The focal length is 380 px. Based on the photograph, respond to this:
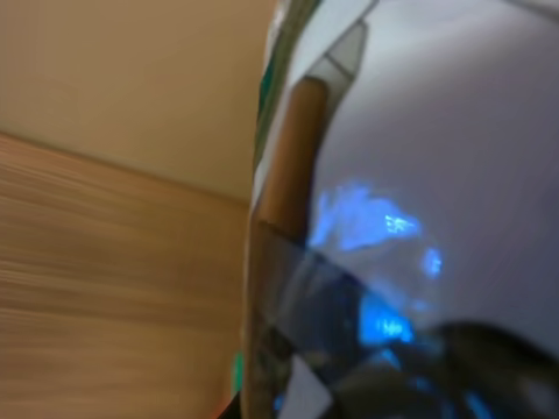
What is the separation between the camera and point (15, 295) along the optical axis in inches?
9.32

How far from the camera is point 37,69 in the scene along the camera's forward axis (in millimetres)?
240

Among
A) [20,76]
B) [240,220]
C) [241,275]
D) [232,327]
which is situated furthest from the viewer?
[240,220]

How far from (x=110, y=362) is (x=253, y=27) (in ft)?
0.779

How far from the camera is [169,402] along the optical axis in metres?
0.271

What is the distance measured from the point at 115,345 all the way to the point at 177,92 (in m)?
0.179

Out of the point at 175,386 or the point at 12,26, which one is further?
the point at 175,386

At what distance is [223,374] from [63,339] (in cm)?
12.3

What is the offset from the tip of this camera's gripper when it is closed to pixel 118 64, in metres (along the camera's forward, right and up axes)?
(0.149, -0.107, 0.126)

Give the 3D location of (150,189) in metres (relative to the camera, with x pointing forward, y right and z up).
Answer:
(0.341, -0.113, 0.018)

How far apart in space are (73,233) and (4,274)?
0.050m

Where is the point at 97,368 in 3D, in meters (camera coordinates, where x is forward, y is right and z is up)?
(0.249, -0.117, -0.102)

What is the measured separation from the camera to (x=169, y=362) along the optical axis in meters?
0.283

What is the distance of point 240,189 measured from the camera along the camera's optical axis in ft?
1.289

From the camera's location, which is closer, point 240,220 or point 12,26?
point 12,26

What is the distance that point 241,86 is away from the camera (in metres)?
0.274

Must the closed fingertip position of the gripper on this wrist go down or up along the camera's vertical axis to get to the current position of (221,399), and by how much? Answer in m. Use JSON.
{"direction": "down", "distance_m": 0.115}

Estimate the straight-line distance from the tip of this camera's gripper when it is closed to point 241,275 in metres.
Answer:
0.281

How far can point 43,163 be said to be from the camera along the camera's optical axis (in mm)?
284

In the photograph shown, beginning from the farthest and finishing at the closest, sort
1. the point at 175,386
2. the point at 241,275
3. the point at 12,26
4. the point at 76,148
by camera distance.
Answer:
the point at 241,275, the point at 76,148, the point at 175,386, the point at 12,26

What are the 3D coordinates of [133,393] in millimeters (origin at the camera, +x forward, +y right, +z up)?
(257, -97, -123)

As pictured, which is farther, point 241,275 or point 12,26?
point 241,275

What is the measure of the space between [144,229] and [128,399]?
0.417 feet

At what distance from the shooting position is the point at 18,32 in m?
0.217

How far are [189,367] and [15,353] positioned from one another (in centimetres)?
11.3

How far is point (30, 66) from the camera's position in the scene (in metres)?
0.238
